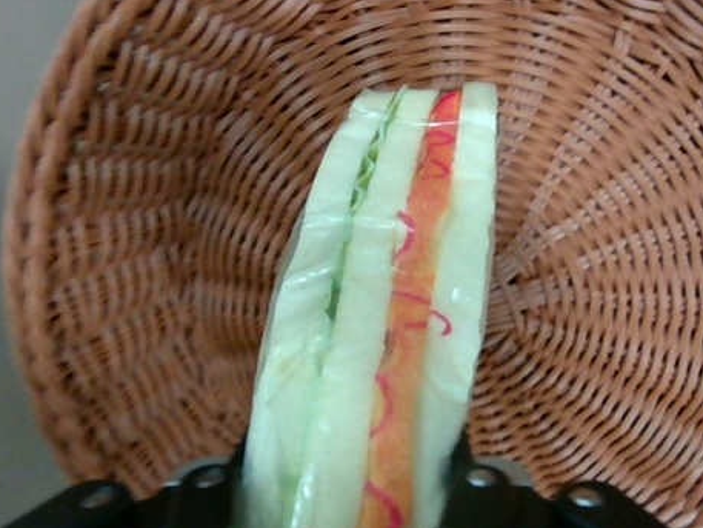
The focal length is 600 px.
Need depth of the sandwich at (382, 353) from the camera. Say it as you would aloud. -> thirteen centimetres
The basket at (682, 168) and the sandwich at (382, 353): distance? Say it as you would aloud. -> fourteen centimetres
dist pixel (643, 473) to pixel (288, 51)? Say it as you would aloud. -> twenty-one centimetres
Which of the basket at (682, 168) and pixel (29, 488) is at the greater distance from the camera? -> pixel (29, 488)
